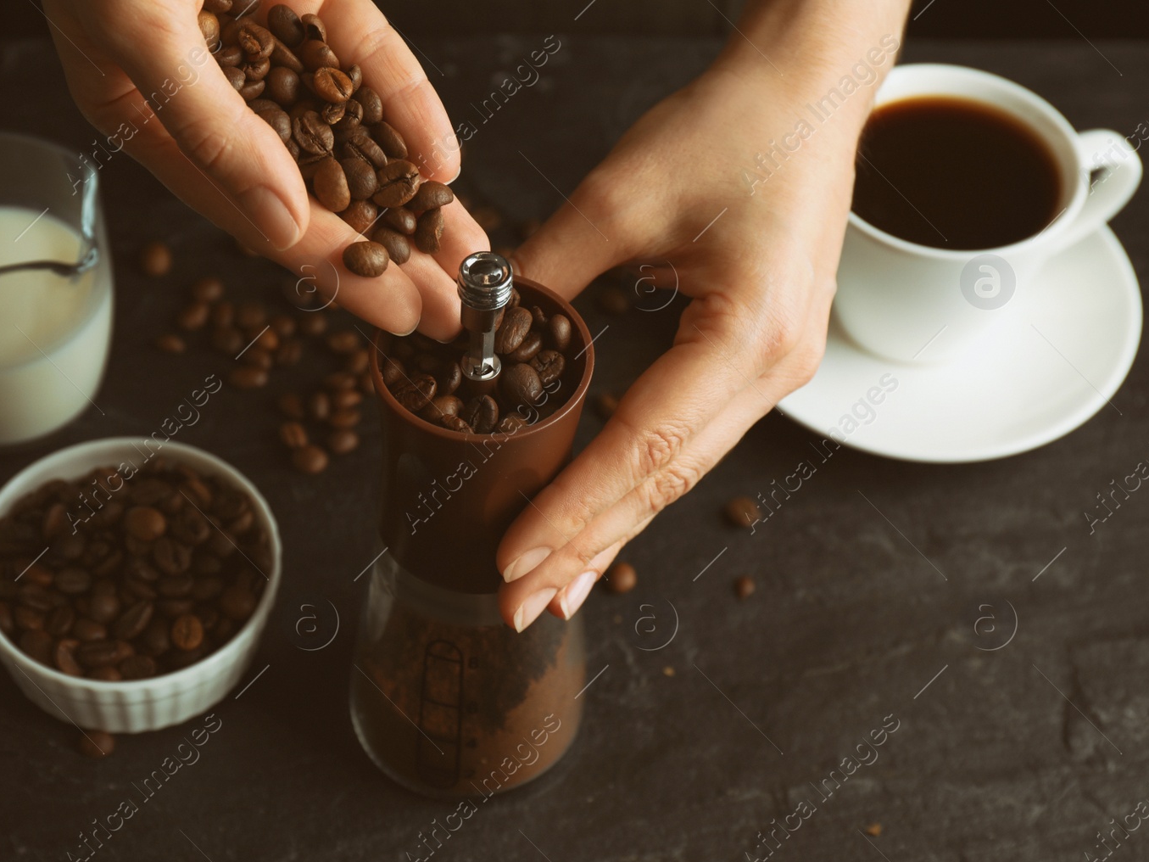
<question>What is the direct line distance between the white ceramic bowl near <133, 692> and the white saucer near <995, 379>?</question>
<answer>approx 31.0 cm</answer>
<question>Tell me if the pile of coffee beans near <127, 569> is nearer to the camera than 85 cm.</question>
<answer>yes</answer>
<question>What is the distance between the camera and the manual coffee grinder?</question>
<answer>The camera is 49.3 cm from the manual coffee grinder.</answer>
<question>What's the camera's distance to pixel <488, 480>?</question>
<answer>I'd estimate 46.0 cm.</answer>
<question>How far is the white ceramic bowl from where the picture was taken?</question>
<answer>Estimated at 54.1 cm.</answer>
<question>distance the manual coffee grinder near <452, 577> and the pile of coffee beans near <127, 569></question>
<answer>About 12.6 cm apart.</answer>
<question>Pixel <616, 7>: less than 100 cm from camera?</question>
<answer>yes</answer>
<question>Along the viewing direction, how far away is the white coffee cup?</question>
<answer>Maybe 59.2 cm.</answer>
